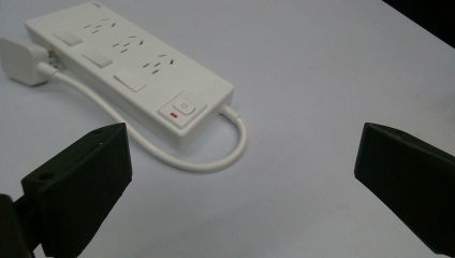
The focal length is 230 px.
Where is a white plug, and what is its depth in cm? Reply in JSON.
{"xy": [23, 54], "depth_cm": 20.1}
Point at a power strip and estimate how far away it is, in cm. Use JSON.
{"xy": [147, 77], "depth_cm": 22.0}
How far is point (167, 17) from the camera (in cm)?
33.1
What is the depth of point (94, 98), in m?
0.20
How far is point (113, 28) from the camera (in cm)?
25.6
